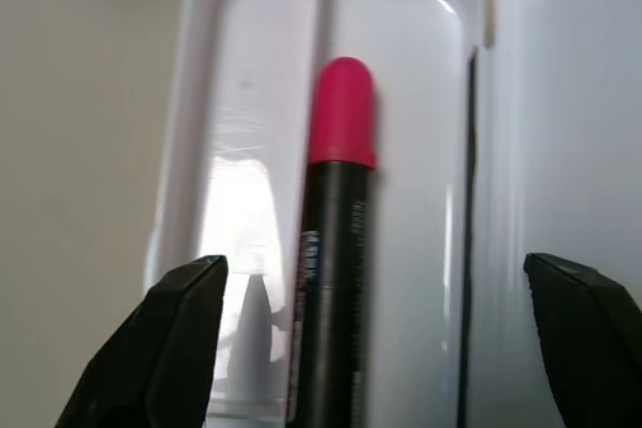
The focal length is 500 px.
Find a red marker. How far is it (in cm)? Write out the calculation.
Location: (329, 302)
Endpoints: (299, 259), (363, 264)
Span in pixels = √((363 − 299)² + (264 − 259)²) = 64 px
Real span ≈ 1.7 cm
Distance from the camera = focal length × real span ÷ span in pixels = 500 × 1.7 ÷ 64 = 13.3 cm
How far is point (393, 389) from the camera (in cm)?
13.8
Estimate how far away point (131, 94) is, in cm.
15.5
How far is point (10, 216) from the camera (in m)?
0.149
